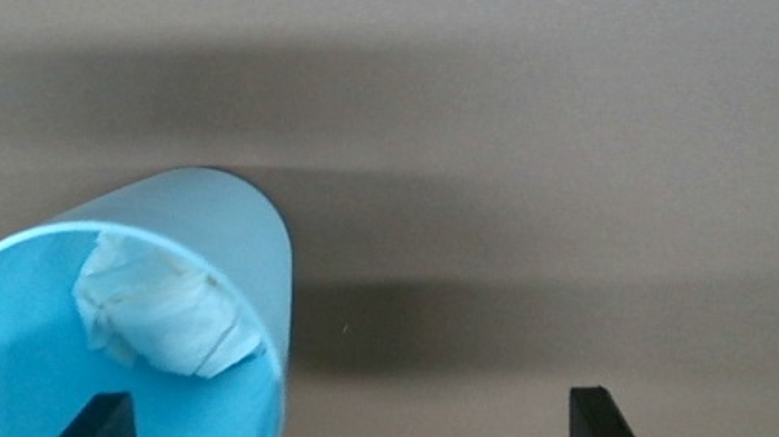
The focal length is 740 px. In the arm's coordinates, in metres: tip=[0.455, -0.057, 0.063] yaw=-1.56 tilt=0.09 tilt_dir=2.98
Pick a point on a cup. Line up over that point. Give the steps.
Cup: at (6, 365)
Where the gripper would land: (369, 281)
Gap right in the image ≈ -0.088 m
Gap up in the image ≈ -0.001 m
Image right, in the arm's axes = (cos(yaw), sin(yaw)) = (cos(-1.56), sin(-1.56)) = (0.011, -1.000)
Image up, in the arm's axes = (-sin(yaw), cos(yaw)) = (1.000, 0.011)
Move = gap right × image right + gap up × image up = -0.088 × (0.011, -1.000) + (-0.001) × (1.000, 0.011) = (-0.002, 0.088) m
Target = tip + move = (0.455, -0.057) + (-0.002, 0.088) = (0.453, 0.031) m
Distance to move = √((-0.002)² + 0.088²) = 0.088 m
Lined up before the move (within 0.02 m)? 0.088 ≥ 0.02, so no
